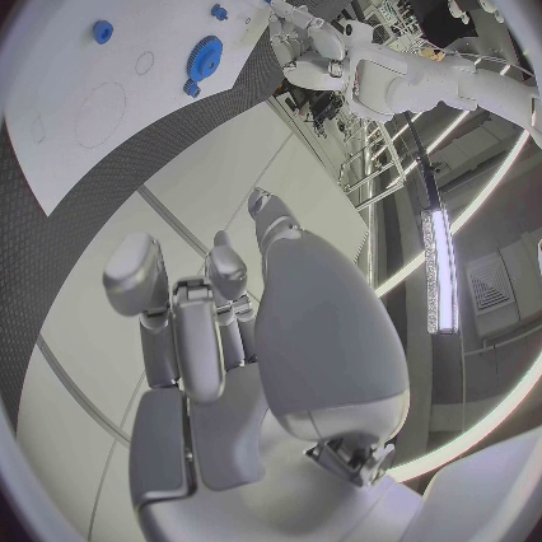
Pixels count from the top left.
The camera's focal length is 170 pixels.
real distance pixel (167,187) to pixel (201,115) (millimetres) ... 681
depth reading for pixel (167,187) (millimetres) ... 818
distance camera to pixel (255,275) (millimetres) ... 1169
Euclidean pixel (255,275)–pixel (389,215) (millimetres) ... 2776
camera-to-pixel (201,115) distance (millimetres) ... 297
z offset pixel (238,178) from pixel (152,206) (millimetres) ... 258
